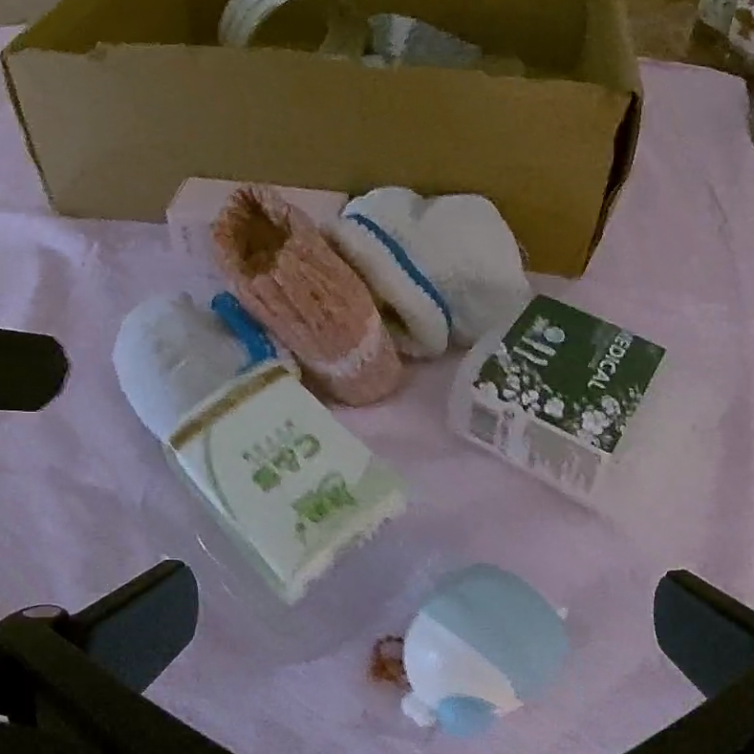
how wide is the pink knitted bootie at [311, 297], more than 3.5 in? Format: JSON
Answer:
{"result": false}
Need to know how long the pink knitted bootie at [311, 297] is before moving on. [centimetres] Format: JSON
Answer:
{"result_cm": 9.4}
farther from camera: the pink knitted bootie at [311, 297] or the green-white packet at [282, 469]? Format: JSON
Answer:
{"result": "pink knitted bootie"}
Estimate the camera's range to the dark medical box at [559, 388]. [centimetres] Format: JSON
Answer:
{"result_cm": 24.0}
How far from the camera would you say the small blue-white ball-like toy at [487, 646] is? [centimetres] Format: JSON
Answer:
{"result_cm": 18.8}
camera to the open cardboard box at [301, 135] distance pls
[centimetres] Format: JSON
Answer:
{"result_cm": 27.9}
